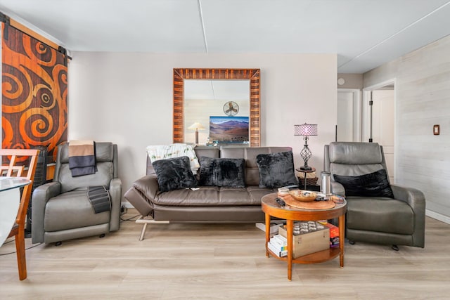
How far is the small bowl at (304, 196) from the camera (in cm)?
180.1
